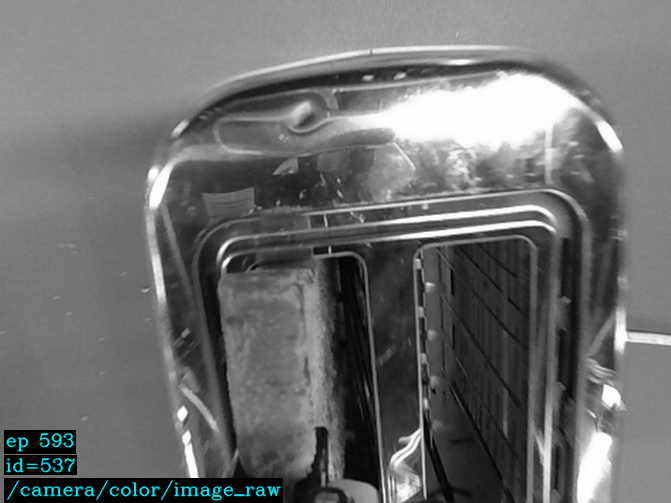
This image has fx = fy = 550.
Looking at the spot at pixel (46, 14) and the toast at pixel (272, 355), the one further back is the spot at pixel (46, 14).
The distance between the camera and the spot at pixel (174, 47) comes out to 31.3 centimeters.
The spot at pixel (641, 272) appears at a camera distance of 36.4 centimeters.
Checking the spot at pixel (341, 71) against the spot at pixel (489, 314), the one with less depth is the spot at pixel (341, 71).
